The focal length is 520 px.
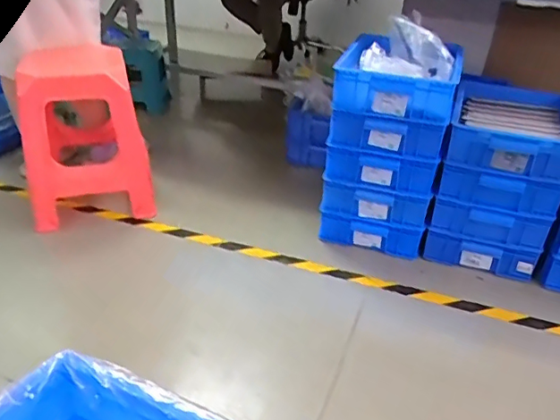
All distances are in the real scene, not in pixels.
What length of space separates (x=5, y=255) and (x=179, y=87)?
1.11 metres

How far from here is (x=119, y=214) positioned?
5.106 ft

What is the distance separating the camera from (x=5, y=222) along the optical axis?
1626 millimetres

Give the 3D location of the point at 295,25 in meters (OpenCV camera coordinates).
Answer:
(0.072, -0.849, 2.392)

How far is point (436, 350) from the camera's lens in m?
1.21

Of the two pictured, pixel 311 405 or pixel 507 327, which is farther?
pixel 507 327

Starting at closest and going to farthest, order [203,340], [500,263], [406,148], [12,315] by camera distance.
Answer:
[203,340] < [406,148] < [500,263] < [12,315]

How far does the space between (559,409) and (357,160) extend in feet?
2.39

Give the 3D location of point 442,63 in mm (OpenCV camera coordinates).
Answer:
(376, -341, 1206)

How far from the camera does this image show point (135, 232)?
1.50 metres

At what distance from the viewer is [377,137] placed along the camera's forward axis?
4.181 ft

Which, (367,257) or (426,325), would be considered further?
(367,257)

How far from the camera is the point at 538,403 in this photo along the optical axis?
1158 mm

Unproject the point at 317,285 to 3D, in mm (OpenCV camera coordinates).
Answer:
(99, 203, 1387)

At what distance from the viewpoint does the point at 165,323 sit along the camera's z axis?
1.58 metres

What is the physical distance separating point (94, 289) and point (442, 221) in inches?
41.14

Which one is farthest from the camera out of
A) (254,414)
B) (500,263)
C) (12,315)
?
(12,315)

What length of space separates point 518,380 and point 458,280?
32.4 cm

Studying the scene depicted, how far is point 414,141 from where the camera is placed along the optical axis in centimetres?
125.5

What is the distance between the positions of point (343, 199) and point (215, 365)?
1.840 ft

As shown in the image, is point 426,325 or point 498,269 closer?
point 426,325

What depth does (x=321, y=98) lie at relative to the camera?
171.2cm

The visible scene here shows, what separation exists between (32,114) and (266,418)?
3.054 ft
